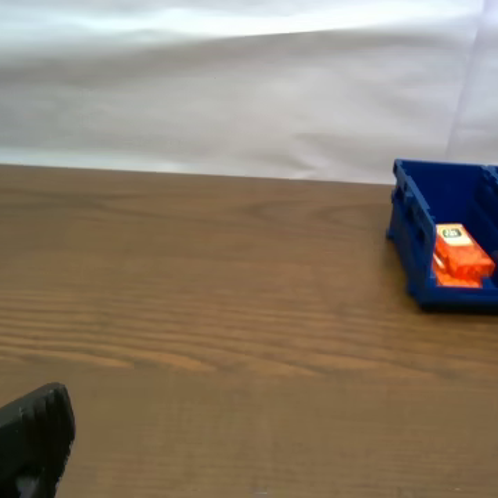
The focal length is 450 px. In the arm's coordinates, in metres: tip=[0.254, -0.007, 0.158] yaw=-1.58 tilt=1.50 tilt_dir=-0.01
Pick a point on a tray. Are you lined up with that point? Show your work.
Tray: pixel (454, 299)
Spot straight below the gripper: below the image
Gap right in the image ≈ 0.138 m
Gap up in the image ≈ 0.241 m
Image right, in the arm's axes = (cos(yaw), sin(yaw)) = (cos(-1.58), sin(-1.58)) = (-0.009, -1.000)
Image up, in the arm's axes = (-sin(yaw), cos(yaw)) = (1.000, -0.009)
Move = gap right × image right + gap up × image up = 0.138 × (-0.009, -1.000) + 0.241 × (1.000, -0.009) = (0.240, -0.140) m
New position = tip + move = (0.254, -0.007) + (0.240, -0.140) = (0.494, -0.147) m
Distance to move = √(0.240² + (-0.140)²) = 0.278 m
Lined up (within 0.02 m)? 0.278 ≥ 0.02, so no
